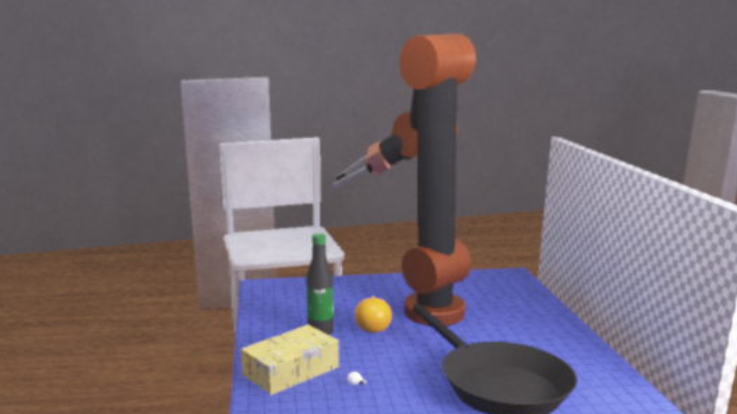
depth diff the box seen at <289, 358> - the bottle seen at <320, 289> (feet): -0.7
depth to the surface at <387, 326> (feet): 5.0
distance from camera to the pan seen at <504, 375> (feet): 4.4
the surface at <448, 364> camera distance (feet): 4.4
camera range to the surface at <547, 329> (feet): 5.1
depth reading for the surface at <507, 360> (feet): 4.6
